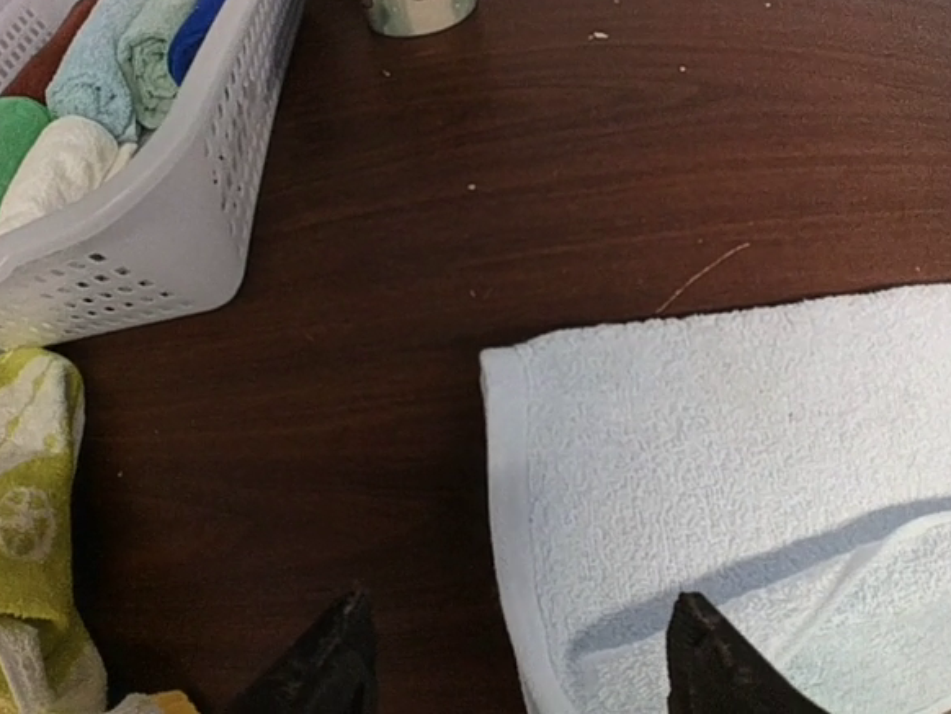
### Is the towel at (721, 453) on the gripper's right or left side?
right

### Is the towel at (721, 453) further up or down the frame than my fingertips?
Up.

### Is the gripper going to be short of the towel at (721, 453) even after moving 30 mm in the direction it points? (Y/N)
Y.

